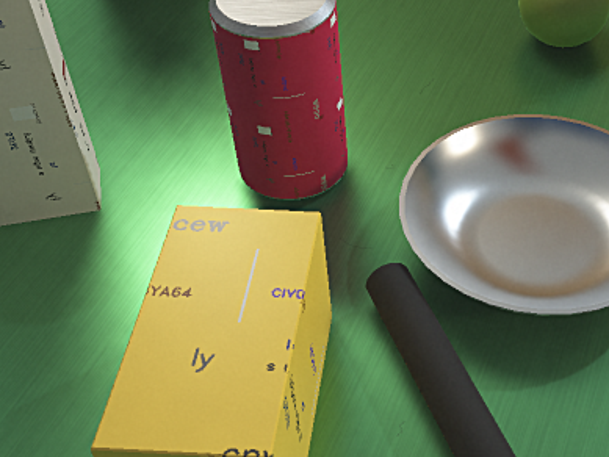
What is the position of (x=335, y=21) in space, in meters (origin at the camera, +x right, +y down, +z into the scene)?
(0.017, -0.110, 0.513)

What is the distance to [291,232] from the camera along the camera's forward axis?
1.470 feet

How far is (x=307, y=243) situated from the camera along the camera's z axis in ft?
1.451

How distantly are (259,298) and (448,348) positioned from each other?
4.00 inches

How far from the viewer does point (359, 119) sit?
0.625 m

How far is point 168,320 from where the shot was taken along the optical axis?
1.372 ft

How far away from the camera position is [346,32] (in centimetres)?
69.5

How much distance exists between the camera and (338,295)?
0.523 m

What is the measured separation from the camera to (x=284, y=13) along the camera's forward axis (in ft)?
1.633

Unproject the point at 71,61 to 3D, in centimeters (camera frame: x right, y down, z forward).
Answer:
(-15.7, -11.4, 69.1)

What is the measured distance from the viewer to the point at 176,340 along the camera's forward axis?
410 mm

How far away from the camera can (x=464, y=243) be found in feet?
1.757

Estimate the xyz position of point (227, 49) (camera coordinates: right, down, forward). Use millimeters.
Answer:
(-39, -93, 509)
